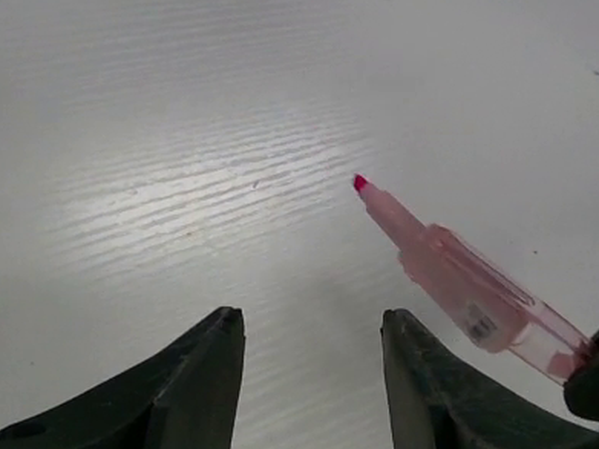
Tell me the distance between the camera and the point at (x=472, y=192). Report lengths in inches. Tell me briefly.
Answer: 11.7 inches or so.
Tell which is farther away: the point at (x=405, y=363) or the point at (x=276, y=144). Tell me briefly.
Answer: The point at (x=276, y=144).
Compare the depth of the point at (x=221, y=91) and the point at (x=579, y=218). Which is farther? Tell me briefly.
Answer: The point at (x=579, y=218) is farther.
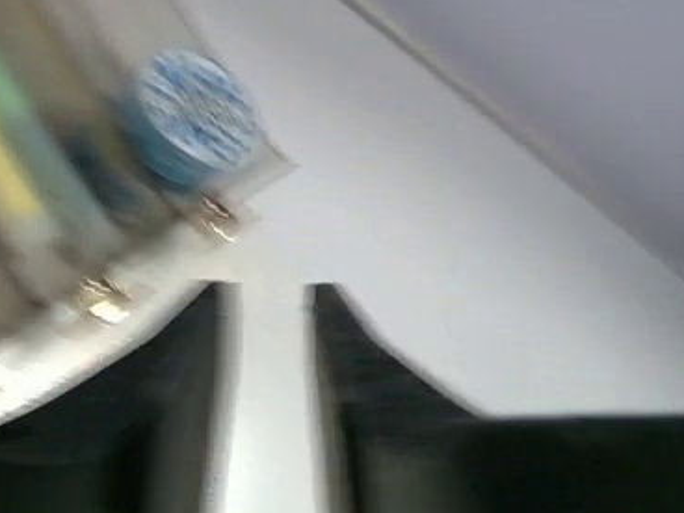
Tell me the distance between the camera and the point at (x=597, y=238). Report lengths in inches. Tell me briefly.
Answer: 29.8 inches or so.
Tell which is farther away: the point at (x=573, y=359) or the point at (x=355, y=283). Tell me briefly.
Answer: The point at (x=573, y=359).
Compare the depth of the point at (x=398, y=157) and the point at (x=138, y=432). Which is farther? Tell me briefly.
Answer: The point at (x=398, y=157) is farther.
